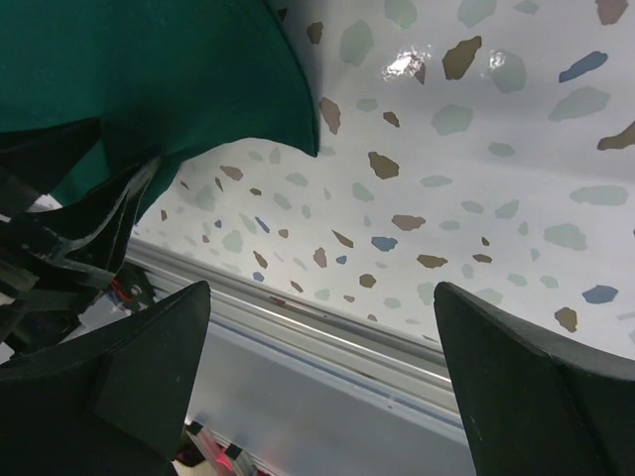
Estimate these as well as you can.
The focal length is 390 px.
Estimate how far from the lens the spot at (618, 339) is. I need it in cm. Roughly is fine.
around 21 cm
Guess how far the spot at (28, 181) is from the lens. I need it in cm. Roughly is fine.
around 20 cm
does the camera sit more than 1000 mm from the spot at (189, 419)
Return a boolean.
false
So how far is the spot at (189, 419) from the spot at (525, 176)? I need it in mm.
around 878 mm
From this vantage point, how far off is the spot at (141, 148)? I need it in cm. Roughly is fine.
around 24 cm
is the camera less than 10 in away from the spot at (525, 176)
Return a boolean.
true
